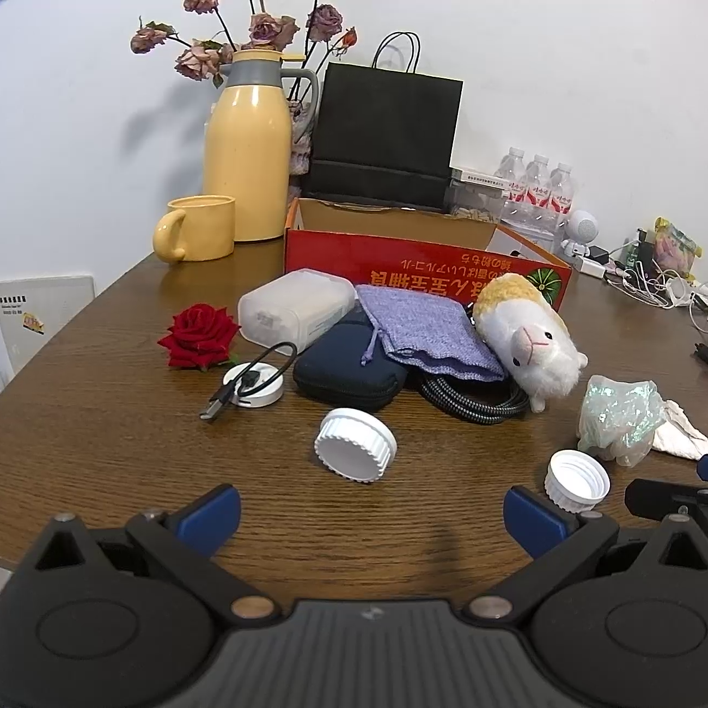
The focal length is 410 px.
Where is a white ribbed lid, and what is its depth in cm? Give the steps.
Position in the image: (352, 443)
Opposite edges: (321, 425), (389, 463)
Apparent span = sqrt((389 - 321)**2 + (463 - 425)**2) = 78 px
Real span ~ 3.8 cm
Distance from the camera = focal length * real span / apparent span = 410 * 3.8 / 78 = 20.0 cm
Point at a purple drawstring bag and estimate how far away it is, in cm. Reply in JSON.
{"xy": [425, 330], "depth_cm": 28.4}
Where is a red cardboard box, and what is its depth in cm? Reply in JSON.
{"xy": [440, 254], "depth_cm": 39.1}
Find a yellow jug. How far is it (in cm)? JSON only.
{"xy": [246, 158], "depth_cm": 48.6}
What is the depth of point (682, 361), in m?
0.450
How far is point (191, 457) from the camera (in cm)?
20.6
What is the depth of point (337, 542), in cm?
17.9
